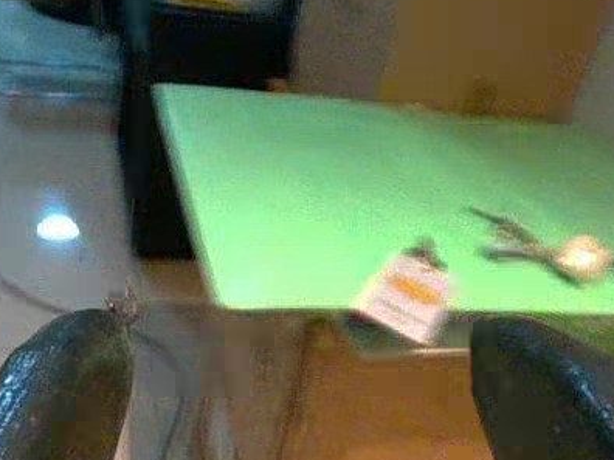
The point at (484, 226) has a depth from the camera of 57.0 cm.
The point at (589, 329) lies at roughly 49.1 cm from the camera.
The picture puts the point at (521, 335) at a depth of 8.9 cm.
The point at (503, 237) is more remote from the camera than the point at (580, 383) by 48.4 cm.
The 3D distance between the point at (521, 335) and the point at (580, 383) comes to 1.5 cm.
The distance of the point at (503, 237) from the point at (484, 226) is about 2.0 cm.
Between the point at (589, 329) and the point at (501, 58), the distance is 51.4 cm.
